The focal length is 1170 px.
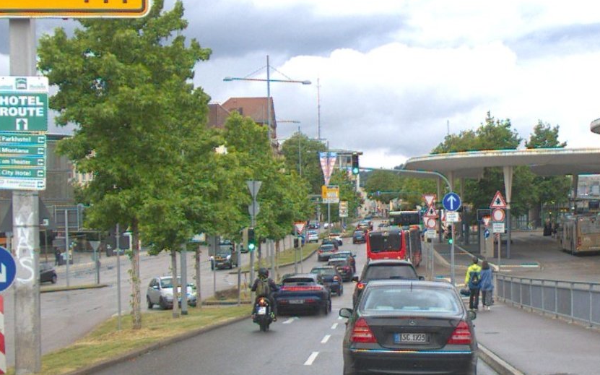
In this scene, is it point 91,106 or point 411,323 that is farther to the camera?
point 91,106

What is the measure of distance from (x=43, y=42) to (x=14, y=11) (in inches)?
355

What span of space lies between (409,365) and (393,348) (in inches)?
10.4

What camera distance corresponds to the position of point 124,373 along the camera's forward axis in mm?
17536

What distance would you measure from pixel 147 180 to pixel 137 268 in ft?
7.13

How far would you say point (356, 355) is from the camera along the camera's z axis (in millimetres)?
13791

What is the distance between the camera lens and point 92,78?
2701 centimetres

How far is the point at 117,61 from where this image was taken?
25.7m

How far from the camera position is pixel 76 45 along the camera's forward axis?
2782cm

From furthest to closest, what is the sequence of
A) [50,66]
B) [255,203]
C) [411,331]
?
[255,203] → [50,66] → [411,331]

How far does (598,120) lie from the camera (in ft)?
169

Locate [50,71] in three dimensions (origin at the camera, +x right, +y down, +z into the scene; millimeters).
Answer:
(-5402, -2392, 26350)

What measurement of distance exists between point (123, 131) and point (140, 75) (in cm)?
136

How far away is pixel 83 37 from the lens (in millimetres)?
28029

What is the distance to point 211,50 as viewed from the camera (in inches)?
1074

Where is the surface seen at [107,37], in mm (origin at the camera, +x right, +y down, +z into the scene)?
(-4266, -3171, 26926)

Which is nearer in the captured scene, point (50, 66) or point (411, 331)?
point (411, 331)

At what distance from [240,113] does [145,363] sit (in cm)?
3599

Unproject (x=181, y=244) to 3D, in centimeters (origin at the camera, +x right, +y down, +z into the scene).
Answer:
(-365, 169, 3660)

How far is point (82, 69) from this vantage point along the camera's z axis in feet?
87.3

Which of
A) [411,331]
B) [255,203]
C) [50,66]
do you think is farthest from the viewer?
[255,203]

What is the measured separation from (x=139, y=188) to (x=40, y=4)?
1067 centimetres
